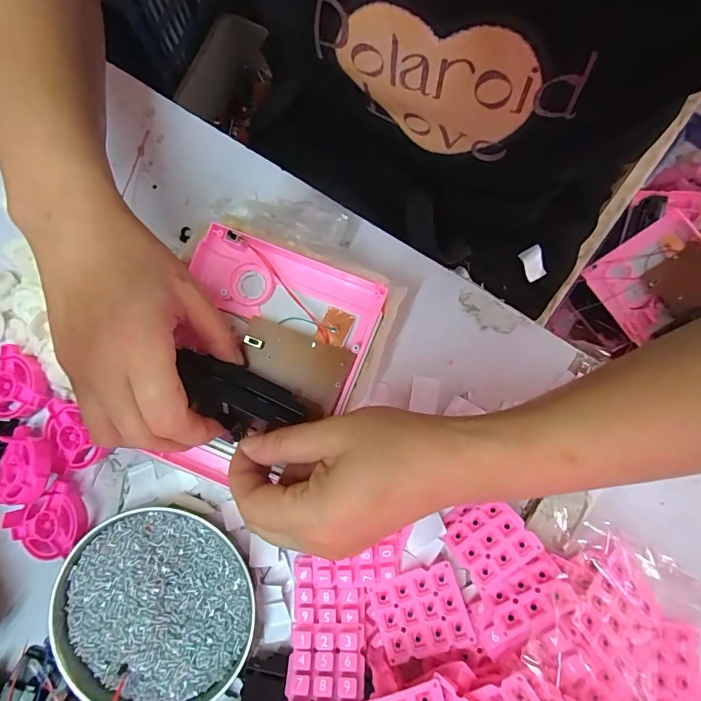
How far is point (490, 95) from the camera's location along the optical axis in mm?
219

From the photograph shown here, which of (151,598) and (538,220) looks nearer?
(151,598)

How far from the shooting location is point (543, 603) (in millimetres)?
248

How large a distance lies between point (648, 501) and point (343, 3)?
1.190 ft

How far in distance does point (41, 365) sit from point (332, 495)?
0.848 feet

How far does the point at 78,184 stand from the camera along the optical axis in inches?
8.32

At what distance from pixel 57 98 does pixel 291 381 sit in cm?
19.7

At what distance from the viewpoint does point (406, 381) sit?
0.32 meters

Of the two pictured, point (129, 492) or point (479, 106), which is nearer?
point (479, 106)

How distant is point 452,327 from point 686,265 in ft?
1.45

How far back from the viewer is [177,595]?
288 millimetres

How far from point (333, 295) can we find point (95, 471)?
22.1 cm

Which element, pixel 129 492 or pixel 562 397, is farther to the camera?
pixel 129 492

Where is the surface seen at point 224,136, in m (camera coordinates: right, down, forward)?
(-0.104, -0.174, 0.354)

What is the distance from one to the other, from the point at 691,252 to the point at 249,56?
921 mm

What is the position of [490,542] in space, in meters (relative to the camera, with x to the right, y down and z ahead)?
(0.093, 0.128, 0.278)

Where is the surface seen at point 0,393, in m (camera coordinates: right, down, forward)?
(-0.259, 0.033, 0.304)

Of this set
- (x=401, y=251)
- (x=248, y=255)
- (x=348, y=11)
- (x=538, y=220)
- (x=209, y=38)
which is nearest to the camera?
(x=348, y=11)

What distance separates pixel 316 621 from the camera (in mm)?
278

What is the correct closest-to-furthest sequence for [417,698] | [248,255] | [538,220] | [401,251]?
1. [417,698]
2. [248,255]
3. [401,251]
4. [538,220]

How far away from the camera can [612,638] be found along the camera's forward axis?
0.24 m

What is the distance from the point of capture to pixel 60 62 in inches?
9.10

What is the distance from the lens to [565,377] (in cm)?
32.5
